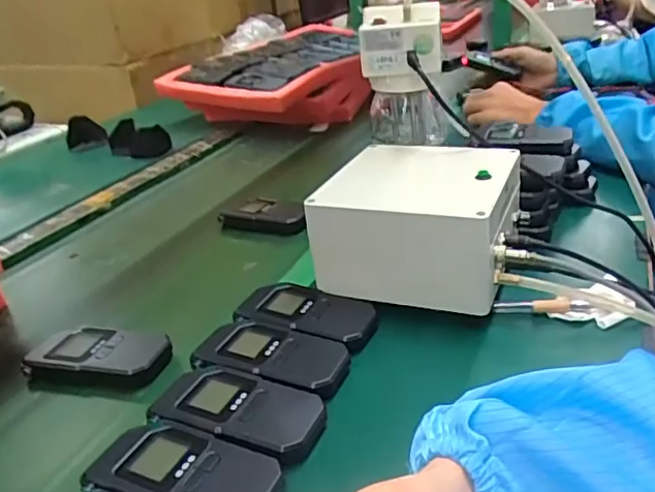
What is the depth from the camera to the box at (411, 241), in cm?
55.7
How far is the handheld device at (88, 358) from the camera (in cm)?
50.4
